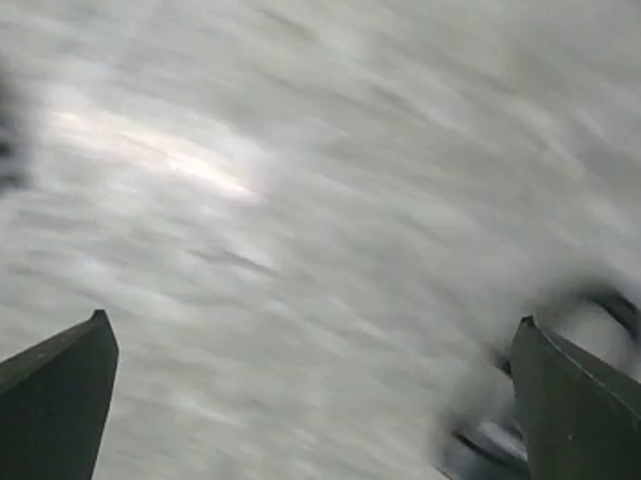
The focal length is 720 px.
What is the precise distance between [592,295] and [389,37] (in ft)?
0.39

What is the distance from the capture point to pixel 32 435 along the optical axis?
4.38 inches

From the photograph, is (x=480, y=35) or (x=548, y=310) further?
(x=548, y=310)

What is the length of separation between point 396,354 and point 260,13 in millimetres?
137

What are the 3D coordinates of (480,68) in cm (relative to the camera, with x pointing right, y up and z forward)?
(5.4, 5.8, 24.3)

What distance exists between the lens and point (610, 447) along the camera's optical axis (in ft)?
0.31

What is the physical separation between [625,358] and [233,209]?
0.16m

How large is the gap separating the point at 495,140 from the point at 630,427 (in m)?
0.17

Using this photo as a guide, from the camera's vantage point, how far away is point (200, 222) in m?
0.28

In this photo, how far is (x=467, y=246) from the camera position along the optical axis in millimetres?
263

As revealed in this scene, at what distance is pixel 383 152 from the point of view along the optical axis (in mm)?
259

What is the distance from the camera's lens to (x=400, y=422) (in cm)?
29.2

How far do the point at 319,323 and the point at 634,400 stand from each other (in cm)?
19.4

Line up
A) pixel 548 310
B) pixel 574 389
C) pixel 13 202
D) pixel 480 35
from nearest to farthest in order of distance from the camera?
1. pixel 574 389
2. pixel 480 35
3. pixel 548 310
4. pixel 13 202

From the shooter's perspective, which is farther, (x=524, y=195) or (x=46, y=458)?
(x=524, y=195)

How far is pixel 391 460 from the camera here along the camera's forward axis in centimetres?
29.8

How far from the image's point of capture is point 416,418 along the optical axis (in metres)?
0.29

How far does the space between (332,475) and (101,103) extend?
17.9 cm

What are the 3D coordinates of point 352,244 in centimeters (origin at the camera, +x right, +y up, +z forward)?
(1.2, -0.2, 27.2)

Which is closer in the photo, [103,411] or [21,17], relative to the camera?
[103,411]

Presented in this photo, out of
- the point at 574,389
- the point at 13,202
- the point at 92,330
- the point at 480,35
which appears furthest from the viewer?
the point at 13,202

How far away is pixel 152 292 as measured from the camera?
0.976ft

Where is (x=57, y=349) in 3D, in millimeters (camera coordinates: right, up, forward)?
(-45, -19, 124)
